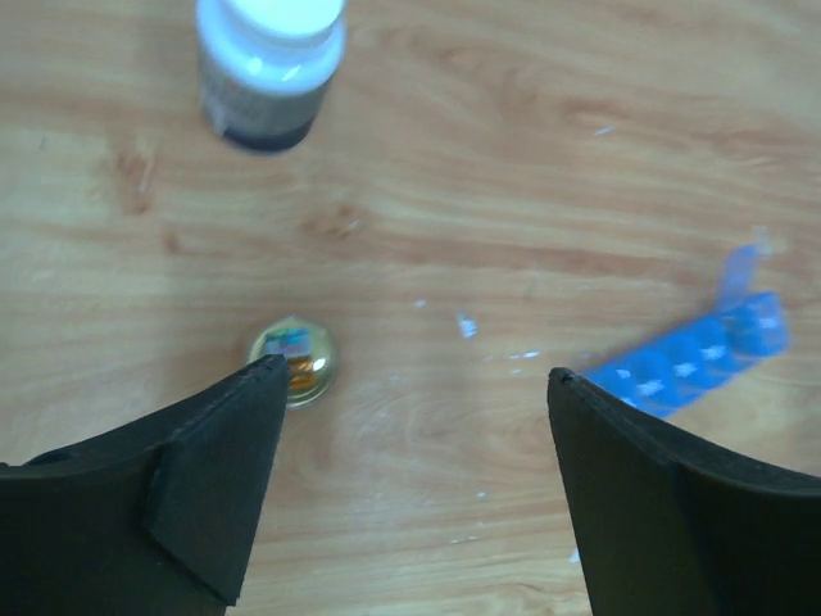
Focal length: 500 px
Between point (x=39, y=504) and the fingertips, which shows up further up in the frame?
the fingertips

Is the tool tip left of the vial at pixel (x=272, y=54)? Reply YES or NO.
NO

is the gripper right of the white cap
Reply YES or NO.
YES

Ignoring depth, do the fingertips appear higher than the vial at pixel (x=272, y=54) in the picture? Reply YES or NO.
NO

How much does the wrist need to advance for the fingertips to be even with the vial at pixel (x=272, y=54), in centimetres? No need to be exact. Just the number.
8

